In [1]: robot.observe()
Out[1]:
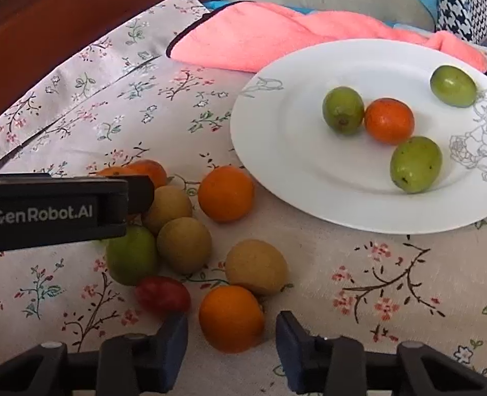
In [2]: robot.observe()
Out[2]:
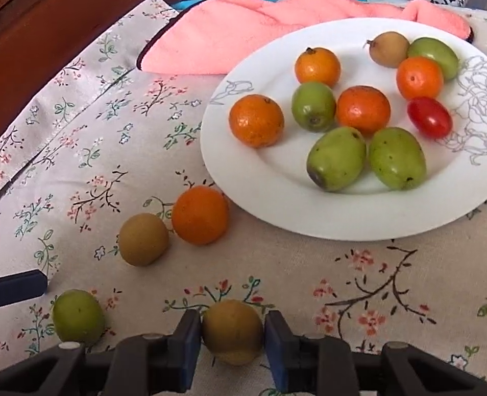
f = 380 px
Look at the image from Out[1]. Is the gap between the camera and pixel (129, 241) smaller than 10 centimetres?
No.

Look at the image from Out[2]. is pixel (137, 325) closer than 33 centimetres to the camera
Yes.

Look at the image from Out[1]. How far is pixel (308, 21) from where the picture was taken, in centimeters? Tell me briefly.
Pixel (308, 21) lies at roughly 33.5 centimetres from the camera.

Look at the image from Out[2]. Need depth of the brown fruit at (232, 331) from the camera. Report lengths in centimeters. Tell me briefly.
Relative to the camera, the brown fruit at (232, 331) sits at a depth of 12.9 centimetres.

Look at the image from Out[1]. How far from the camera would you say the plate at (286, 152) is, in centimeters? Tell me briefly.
The z-distance from the camera to the plate at (286, 152) is 23.1 centimetres.

